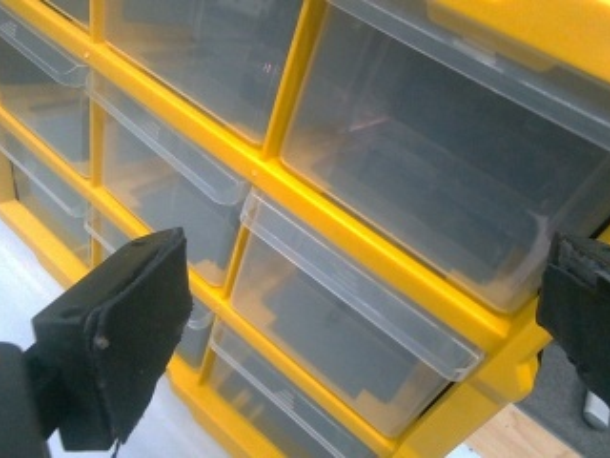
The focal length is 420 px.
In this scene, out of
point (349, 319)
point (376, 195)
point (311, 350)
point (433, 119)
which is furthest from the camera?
point (311, 350)

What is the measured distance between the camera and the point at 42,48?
0.779 feet

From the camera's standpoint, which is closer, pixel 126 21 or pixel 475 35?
pixel 475 35

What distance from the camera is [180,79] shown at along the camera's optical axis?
0.200 metres

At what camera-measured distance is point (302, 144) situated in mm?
174

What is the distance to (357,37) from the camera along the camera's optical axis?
0.143 meters

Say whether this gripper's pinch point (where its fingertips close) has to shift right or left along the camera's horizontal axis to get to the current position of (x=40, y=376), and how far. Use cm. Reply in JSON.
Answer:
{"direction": "left", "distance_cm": 5.2}

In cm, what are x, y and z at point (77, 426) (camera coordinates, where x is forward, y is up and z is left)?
(6.7, -3.1, 3.6)

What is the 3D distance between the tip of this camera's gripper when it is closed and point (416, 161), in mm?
55

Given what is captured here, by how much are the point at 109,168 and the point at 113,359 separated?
0.228 metres

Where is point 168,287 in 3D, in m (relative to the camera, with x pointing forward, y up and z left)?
(0.085, -0.012, 0.027)

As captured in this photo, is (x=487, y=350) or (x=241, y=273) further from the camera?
(x=241, y=273)

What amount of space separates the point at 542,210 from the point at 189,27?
0.537 feet

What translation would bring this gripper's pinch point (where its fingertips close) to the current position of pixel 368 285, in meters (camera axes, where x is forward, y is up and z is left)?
(0.056, -0.017, -0.013)

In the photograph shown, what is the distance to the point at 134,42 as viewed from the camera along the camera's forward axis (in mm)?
209

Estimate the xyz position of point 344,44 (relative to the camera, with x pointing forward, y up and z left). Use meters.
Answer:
(0.147, 0.066, -0.014)

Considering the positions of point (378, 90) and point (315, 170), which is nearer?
point (378, 90)

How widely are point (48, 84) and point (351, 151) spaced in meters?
0.219

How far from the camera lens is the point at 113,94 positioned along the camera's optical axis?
0.728 feet

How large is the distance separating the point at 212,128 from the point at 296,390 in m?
0.145

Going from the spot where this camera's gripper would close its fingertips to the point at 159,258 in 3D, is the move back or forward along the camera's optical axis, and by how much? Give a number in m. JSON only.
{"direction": "back", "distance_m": 0.030}

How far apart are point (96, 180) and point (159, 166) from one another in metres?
0.069

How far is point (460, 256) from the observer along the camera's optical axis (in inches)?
5.96

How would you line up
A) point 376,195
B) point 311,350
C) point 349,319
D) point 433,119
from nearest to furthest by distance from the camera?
point 433,119, point 376,195, point 349,319, point 311,350

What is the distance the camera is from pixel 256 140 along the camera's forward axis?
186 millimetres

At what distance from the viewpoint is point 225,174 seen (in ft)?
0.637
